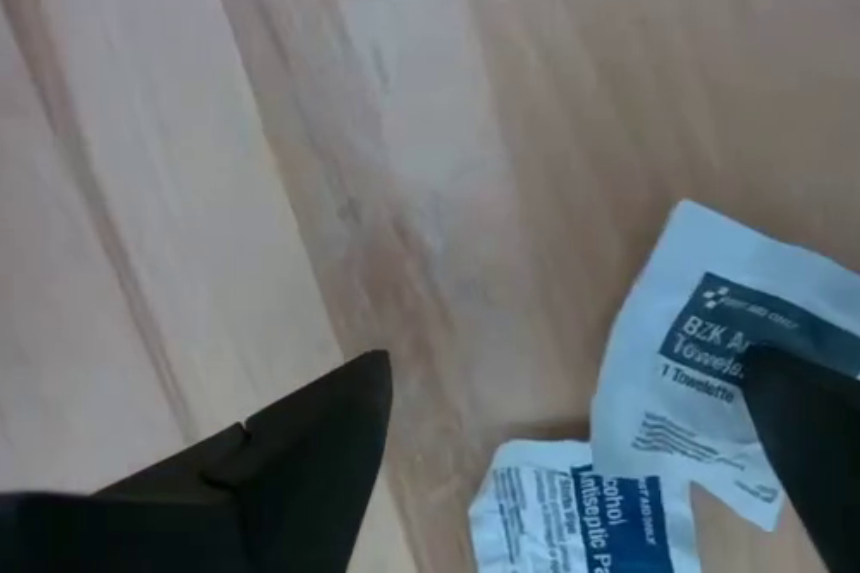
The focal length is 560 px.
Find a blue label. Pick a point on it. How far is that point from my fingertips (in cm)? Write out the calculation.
Where the fingertips would meet: at (565, 366), depth ≈ 11.0 cm
Blue label: at (621, 513), depth ≈ 11.0 cm
Ahead = object depth − fingertip depth = 11.0 − 11.0 = 0.0 cm
Right of the fingertips ≈ 1.1 cm
Down from the fingertips ≈ 2.9 cm
Straight-line distance = √(ahead² + right² + down²) = √(0.0² + 1.1² + 2.9²) = 3.1 cm
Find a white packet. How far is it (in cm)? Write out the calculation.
Position in the image: (565, 520)
Opposite edges: (472, 506), (690, 506)
Apparent size = 690 − 472 = 218 px
Actual size ≈ 4.4 cm
Depth = focal length × actual size ÷ apparent size = 560 × 4.4 ÷ 218 = 11.3 cm
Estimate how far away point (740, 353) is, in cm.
9.9
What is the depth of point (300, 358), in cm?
11.6
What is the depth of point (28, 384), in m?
0.128
